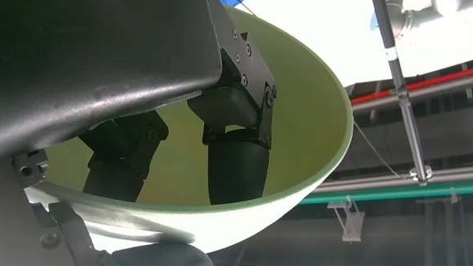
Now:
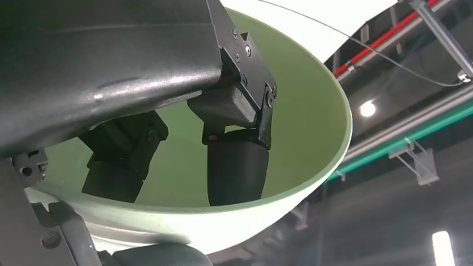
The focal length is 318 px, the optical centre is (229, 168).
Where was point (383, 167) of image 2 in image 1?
[318, 212]
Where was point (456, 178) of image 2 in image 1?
[374, 245]
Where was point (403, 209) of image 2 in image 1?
[320, 256]
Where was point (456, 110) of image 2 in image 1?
[396, 189]
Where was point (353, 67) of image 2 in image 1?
hidden
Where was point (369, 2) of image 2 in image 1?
[365, 69]
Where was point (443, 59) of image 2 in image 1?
[403, 140]
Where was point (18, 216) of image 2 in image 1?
on the gripper
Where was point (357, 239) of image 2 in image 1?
out of view
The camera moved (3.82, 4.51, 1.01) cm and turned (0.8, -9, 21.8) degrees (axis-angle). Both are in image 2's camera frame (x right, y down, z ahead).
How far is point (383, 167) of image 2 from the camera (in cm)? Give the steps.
Match in image 1: (318, 212)
Lens distortion: small
Without the rotation = (318, 212) rotated by (-0.8, 9, -21.8) degrees = (386, 171)
Parallax in y = 171 - 167 = 4 px, too small to triangulate
Estimated depth ≈ 379.8 cm
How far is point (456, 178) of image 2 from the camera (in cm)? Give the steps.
Match in image 1: (374, 245)
Lens distortion: small
Without the rotation = (374, 245) rotated by (-0.8, 9, -21.8) degrees = (461, 182)
Parallax in x = 461 - 456 = 5 px, too small to triangulate
Estimated depth ≈ 309.9 cm
